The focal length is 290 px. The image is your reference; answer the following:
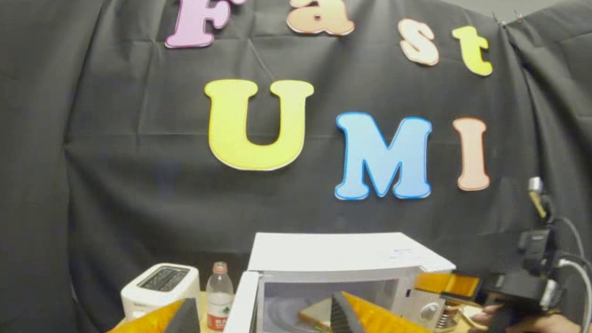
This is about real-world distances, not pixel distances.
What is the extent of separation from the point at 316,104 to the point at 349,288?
0.662 meters

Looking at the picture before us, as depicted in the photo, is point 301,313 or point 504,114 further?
point 504,114

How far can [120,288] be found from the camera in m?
0.743

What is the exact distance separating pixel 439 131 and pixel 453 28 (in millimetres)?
679

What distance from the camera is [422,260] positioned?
0.542m

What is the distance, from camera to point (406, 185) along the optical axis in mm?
958

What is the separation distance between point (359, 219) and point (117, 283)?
0.865m

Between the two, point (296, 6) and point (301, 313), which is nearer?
point (301, 313)

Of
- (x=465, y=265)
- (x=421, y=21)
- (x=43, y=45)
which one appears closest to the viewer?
(x=43, y=45)

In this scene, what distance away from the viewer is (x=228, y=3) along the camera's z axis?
0.960 m

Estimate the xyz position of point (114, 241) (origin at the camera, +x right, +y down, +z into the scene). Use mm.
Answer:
(-582, 279, 755)

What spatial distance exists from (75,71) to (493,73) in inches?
70.30

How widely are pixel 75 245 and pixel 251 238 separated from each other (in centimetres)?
62.2

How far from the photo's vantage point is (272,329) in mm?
587

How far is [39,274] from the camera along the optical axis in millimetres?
532

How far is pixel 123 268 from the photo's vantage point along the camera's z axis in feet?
2.471

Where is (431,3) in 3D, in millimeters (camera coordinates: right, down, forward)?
(735, -952, 1122)

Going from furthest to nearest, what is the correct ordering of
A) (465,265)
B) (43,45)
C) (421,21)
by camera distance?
(421,21) > (465,265) > (43,45)

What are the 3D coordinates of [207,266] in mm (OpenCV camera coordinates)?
(-270, 355, 798)

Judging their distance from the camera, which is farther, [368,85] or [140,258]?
[368,85]

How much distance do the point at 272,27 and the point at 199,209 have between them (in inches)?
31.12

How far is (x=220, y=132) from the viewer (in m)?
0.859

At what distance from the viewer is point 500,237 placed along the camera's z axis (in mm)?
945
